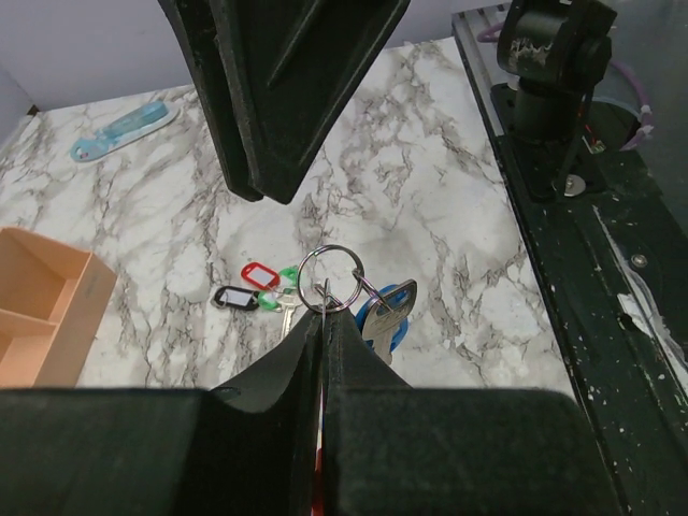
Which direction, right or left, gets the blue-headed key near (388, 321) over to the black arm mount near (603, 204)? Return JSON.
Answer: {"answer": "right"}
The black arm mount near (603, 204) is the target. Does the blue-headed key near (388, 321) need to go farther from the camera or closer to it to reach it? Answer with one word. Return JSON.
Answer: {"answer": "farther"}
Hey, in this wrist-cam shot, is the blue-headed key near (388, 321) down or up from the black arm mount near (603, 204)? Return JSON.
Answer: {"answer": "down"}
